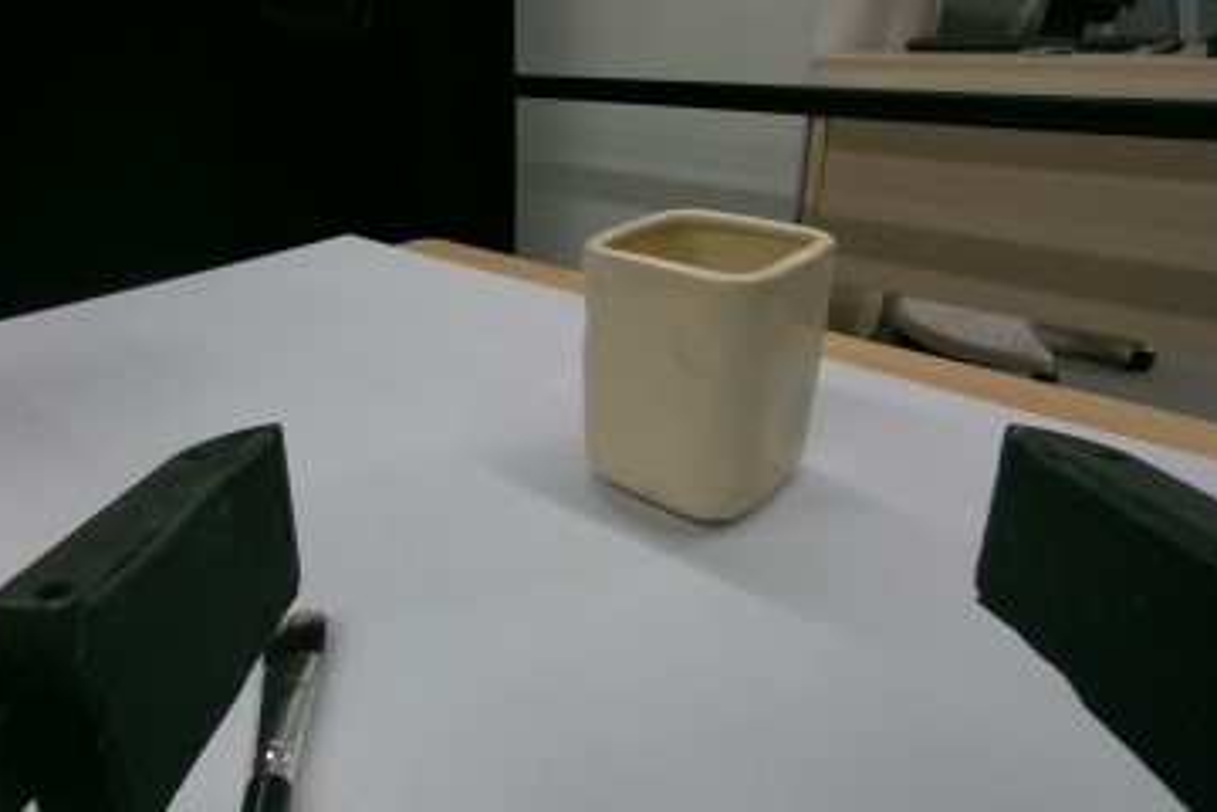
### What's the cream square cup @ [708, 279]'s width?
Approx. 9.3 centimetres.

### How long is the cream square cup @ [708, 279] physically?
Approx. 13.0 centimetres.

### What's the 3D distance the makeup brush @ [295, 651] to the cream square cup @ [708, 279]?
Approx. 18.1 centimetres.

